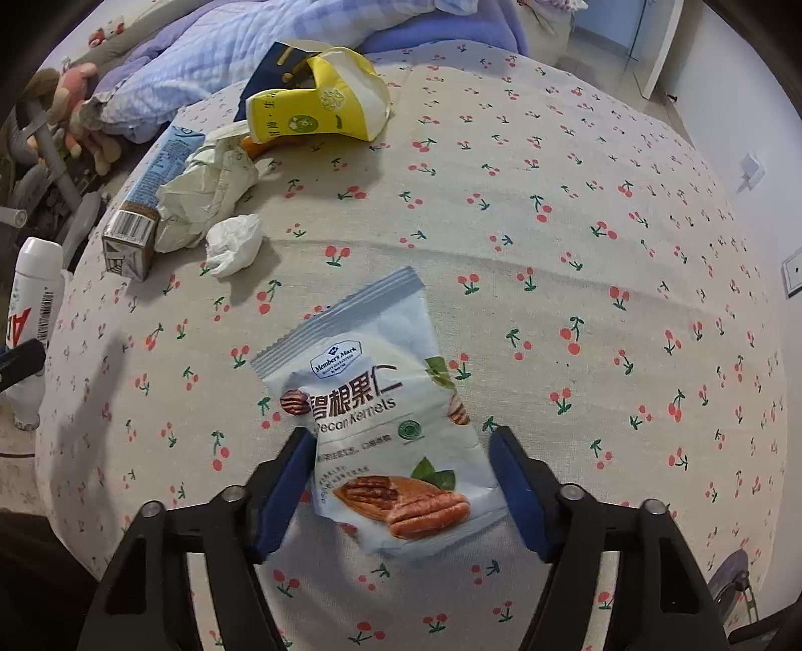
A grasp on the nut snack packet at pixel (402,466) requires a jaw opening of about 5.2 cm.
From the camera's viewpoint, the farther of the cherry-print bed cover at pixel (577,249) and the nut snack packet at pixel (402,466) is the cherry-print bed cover.
